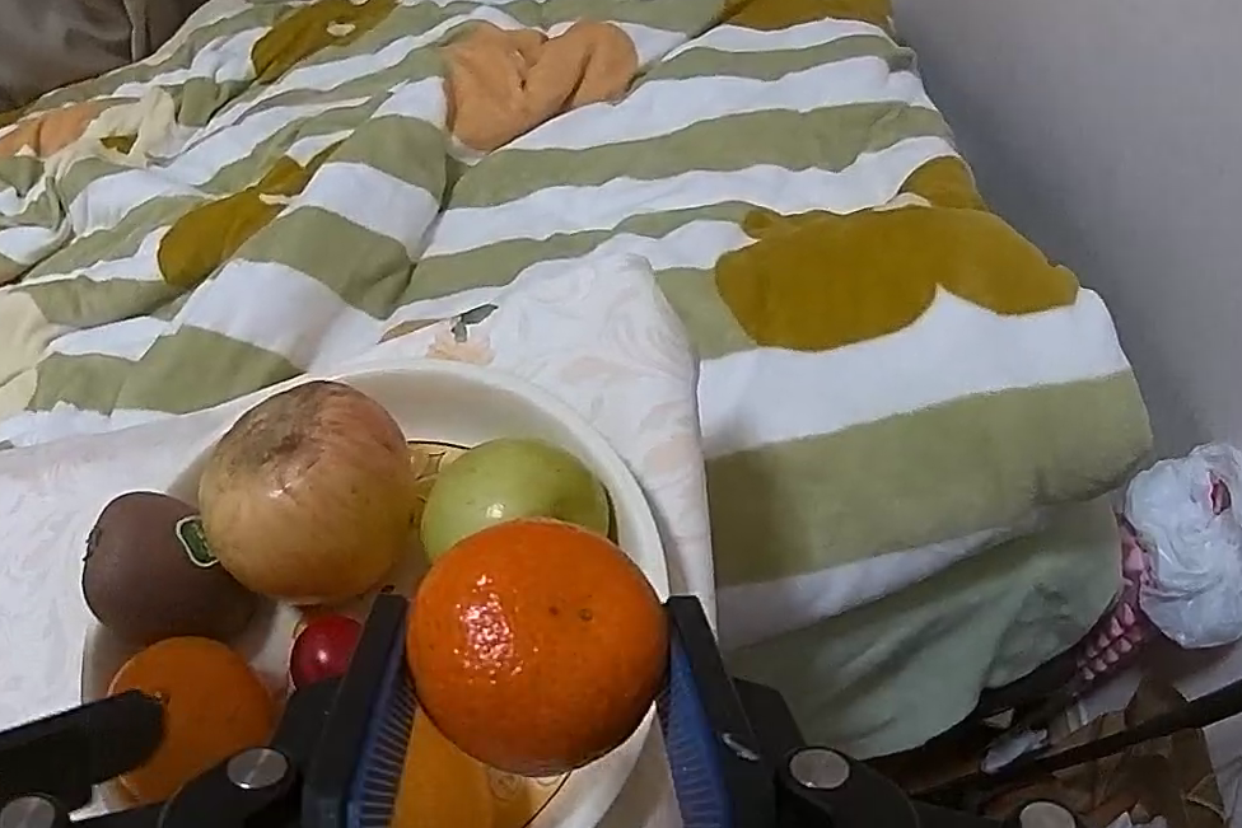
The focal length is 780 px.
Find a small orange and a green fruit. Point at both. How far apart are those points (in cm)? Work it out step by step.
Small orange: at (538, 637), depth ≈ 9.7 cm
Green fruit: at (496, 482), depth ≈ 22.1 cm
Offset across the image ≈ 1.5 cm
Depth offset = 22.1 - 9.7 = 12.4 cm
Distance = √(offset across the image² + depth offset²) = √(1.5² + 12.4²) = 12.5 cm
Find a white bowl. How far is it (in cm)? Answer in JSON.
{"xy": [447, 402], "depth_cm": 28.0}
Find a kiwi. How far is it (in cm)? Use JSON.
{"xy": [157, 580], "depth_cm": 22.7}
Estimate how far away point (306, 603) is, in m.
0.239
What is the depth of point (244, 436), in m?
0.239
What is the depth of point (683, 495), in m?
0.254
